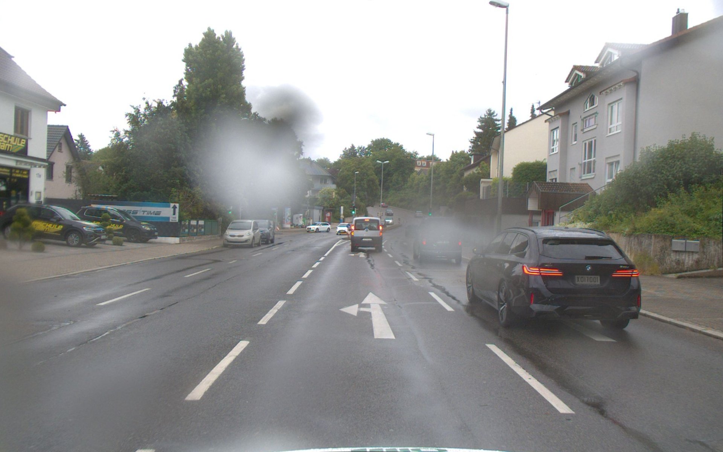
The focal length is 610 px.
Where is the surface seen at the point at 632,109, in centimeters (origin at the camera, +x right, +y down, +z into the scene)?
(1353, -546, 3098)

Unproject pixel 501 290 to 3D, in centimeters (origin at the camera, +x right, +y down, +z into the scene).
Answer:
(184, 89, 840)

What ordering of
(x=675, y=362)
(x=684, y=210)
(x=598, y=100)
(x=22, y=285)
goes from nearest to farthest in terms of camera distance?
(x=675, y=362)
(x=22, y=285)
(x=684, y=210)
(x=598, y=100)

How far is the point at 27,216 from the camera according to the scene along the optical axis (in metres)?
21.8

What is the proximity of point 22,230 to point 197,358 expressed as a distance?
17971 millimetres

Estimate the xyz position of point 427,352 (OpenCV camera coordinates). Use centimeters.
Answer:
(73, 150, 736)

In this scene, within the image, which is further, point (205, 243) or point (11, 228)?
point (205, 243)

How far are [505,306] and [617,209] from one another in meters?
17.2

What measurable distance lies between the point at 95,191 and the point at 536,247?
37907 mm

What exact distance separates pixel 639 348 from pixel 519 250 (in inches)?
79.1

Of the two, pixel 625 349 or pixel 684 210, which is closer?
pixel 625 349

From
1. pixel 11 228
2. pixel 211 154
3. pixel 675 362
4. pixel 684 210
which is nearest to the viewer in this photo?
pixel 675 362

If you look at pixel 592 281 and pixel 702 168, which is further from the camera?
pixel 702 168

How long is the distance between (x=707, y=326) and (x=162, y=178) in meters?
32.2

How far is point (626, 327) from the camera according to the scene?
7.67 m

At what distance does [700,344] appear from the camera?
8.07 m

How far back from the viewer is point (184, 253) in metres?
27.9

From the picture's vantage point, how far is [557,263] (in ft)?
27.1

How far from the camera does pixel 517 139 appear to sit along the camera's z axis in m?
53.9

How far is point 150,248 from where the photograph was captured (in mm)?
29221

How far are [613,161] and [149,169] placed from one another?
26456 millimetres

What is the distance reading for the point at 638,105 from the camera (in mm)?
30668

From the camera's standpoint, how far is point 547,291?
325 inches
